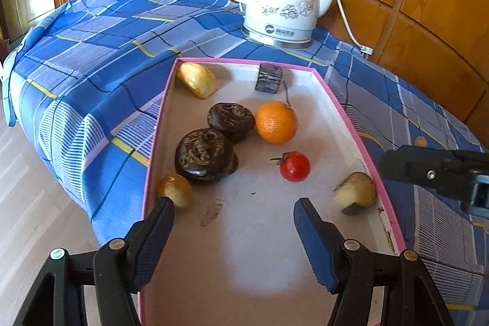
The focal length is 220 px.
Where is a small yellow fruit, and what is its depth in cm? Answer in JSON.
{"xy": [173, 185], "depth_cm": 14.4}
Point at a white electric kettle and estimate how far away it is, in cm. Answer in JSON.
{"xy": [283, 3], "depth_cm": 32.8}
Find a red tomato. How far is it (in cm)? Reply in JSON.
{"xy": [293, 164], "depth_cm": 17.2}
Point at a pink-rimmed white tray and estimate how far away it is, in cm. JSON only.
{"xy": [234, 286], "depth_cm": 12.4}
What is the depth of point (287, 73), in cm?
28.1
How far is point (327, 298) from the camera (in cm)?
11.9
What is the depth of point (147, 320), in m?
0.088
